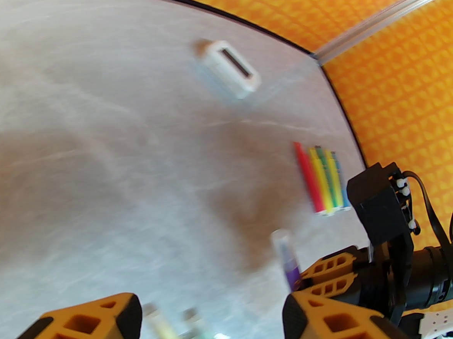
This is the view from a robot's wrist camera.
- How far should you strafe to line up with the small white timer at (231, 68)?
- Measured left/right from the fingertips, the small white timer at (231, 68) sits 5.2 centimeters right.
- To aim the TCP right at the small white timer at (231, 68), is that up or down in the image?
- Aiming the end effector at the small white timer at (231, 68) requires, in the camera image, a move up.
- Determine the axial distance between the fingertips and the small white timer at (231, 68).
- Along the tool axis, the small white timer at (231, 68) sits beyond the tool tip by 28.9 centimeters.
